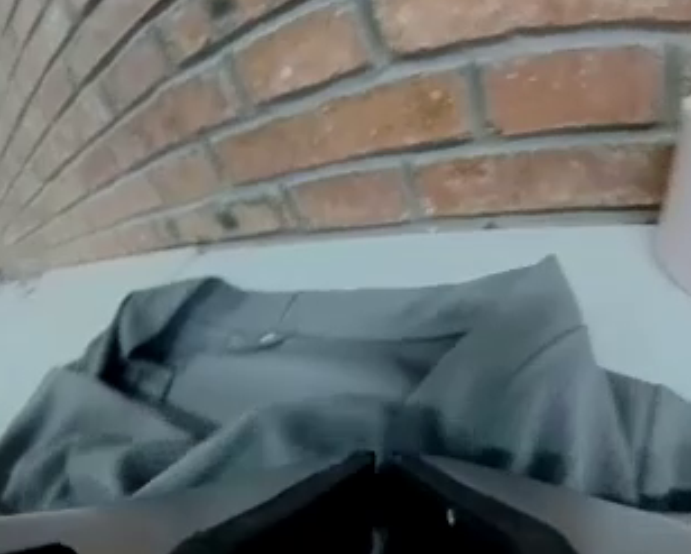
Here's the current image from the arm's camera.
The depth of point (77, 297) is 49.5 cm.
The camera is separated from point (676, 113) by 13.5 cm.
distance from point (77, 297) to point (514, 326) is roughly 63.5 cm
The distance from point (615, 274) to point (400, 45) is 19.2 cm.
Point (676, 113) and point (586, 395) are 18.1 cm apart.
